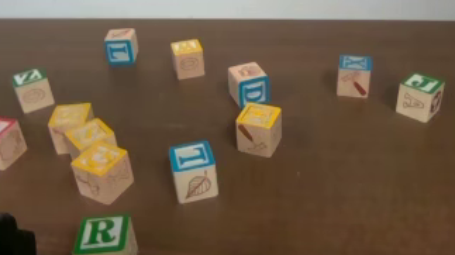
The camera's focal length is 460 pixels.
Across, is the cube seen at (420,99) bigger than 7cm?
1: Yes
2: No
2
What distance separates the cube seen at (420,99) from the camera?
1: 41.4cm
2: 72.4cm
1
